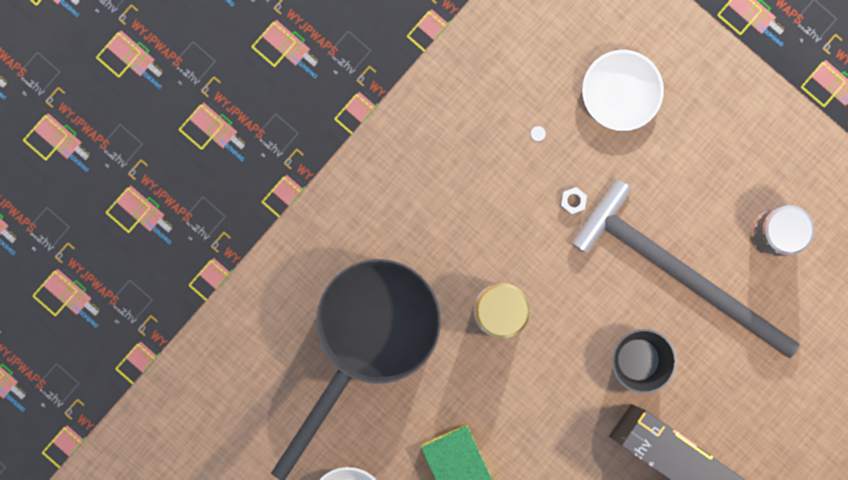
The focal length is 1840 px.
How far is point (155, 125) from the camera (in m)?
3.308
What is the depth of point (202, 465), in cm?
259.3
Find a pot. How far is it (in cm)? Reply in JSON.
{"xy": [369, 336], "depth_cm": 259.6}
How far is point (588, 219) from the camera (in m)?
2.590
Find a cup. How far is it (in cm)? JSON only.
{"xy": [644, 361], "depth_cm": 259.4}
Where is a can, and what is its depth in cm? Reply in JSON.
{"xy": [782, 231], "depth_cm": 248.3}
